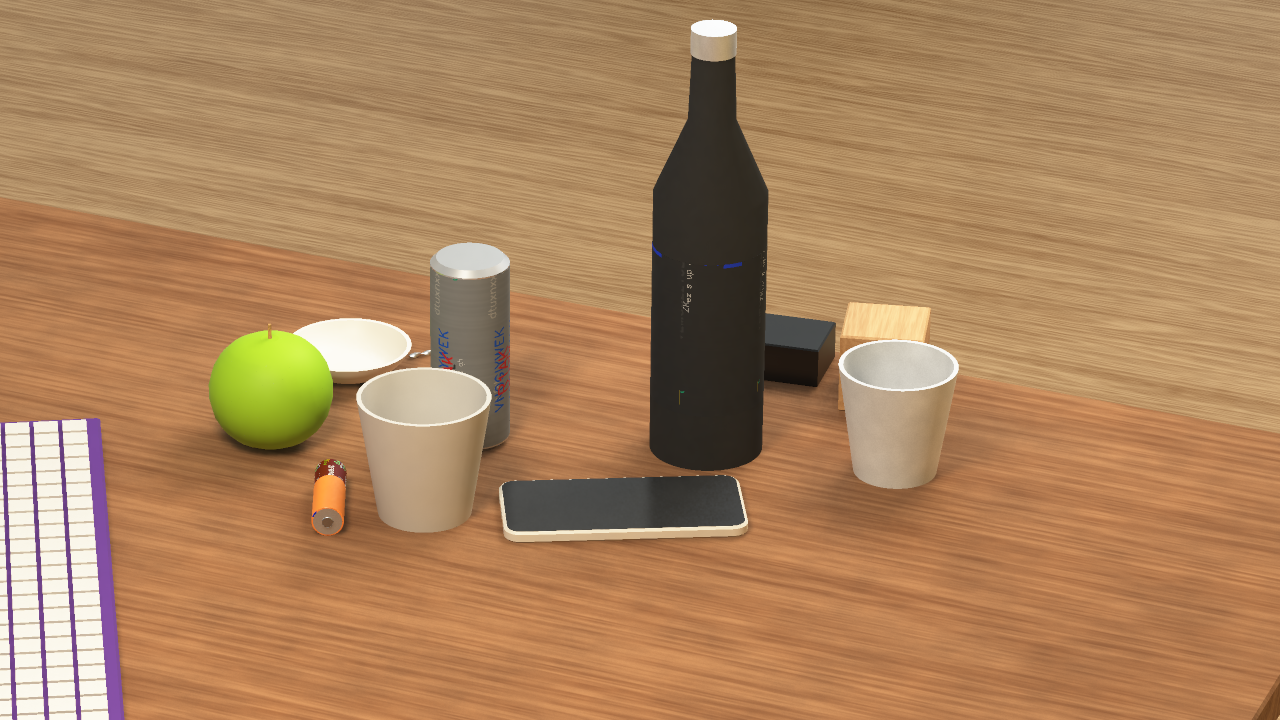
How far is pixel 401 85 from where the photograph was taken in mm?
5838

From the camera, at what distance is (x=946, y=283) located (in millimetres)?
5353

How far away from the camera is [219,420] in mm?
3337

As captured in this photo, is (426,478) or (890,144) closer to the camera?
(426,478)

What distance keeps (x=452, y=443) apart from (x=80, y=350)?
0.39 m

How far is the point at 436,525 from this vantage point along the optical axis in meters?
3.25

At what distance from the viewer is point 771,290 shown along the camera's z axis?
17.491 ft

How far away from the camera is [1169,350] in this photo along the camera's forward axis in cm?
520.8

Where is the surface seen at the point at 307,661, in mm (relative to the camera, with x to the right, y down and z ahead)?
(-205, 186, 3091)

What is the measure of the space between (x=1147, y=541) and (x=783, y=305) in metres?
2.06

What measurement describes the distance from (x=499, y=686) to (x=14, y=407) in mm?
511

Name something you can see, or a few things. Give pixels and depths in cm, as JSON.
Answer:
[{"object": "cup", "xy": [424, 445], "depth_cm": 321.0}, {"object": "phone", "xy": [622, 509], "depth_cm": 326.4}]

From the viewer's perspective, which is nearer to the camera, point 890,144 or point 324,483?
point 324,483

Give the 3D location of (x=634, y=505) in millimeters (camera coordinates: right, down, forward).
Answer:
(-4, 95, 3270)

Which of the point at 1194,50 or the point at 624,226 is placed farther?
the point at 1194,50

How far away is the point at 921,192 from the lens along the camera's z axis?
219.41 inches

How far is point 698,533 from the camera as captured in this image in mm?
3244

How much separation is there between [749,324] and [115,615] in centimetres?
47.5
